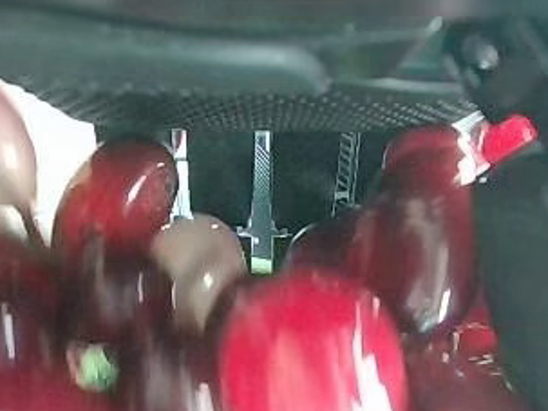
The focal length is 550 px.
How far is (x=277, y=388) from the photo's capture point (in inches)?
2.80

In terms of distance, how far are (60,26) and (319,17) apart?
2.5cm

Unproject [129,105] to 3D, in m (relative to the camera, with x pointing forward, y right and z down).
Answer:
(0.091, -0.023, -0.016)

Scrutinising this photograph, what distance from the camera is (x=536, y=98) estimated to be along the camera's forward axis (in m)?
0.066

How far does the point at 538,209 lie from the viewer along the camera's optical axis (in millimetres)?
69

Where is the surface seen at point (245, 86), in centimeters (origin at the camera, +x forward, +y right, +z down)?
(6.6, -0.3, -1.3)

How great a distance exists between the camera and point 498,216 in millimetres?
75

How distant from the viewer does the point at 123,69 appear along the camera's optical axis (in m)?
0.062

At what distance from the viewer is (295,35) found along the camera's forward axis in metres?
0.058

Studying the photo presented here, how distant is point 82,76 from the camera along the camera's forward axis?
0.062 m

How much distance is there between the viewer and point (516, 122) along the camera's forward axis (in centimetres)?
10.8

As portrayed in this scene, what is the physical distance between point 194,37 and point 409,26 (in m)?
0.021

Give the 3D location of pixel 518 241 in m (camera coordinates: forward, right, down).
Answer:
(0.073, 0.031, 0.005)

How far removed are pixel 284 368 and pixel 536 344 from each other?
1.35 inches

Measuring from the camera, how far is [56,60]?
0.195 feet
